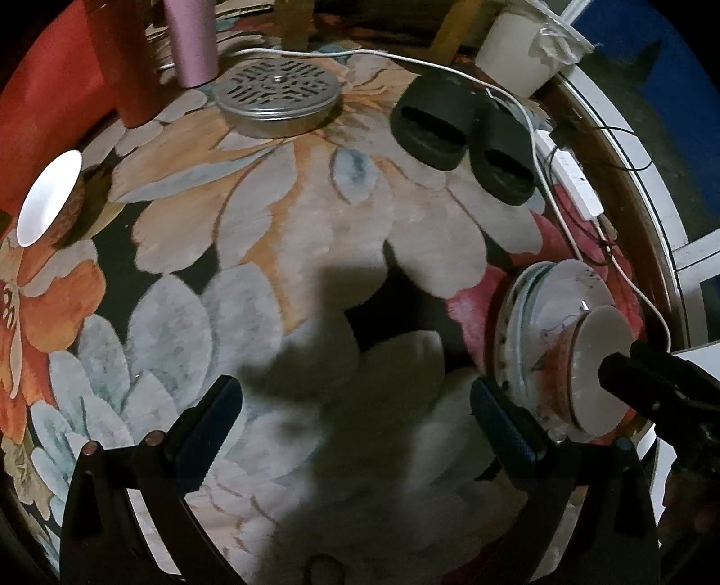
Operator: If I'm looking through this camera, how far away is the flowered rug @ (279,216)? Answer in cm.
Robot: 22.2 cm
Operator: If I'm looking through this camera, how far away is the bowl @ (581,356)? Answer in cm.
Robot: 15.2 cm
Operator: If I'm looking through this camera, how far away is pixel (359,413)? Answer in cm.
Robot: 19.8 cm
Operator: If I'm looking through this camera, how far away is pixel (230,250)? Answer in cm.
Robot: 20.6 cm
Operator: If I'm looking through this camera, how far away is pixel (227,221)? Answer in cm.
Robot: 21.1 cm
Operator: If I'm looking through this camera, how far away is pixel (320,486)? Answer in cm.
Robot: 17.6 cm
